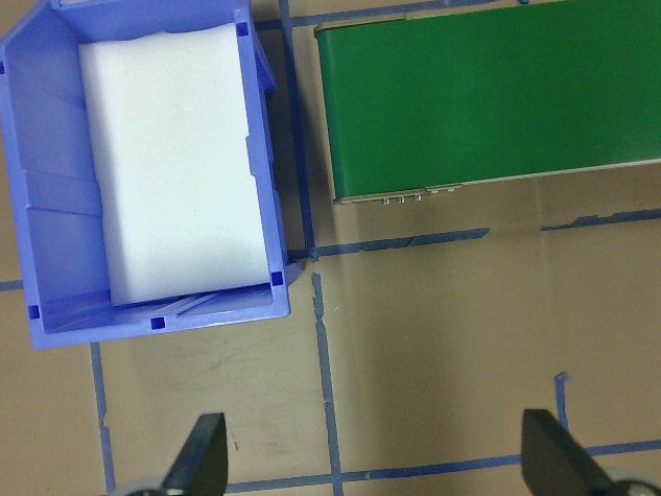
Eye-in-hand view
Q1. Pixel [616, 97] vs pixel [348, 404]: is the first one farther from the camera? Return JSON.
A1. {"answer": false}

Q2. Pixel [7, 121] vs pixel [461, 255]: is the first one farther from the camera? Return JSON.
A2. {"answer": false}

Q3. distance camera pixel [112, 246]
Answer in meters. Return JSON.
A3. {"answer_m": 0.480}

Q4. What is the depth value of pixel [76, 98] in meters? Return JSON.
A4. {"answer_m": 0.470}

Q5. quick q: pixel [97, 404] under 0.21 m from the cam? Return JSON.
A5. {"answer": false}

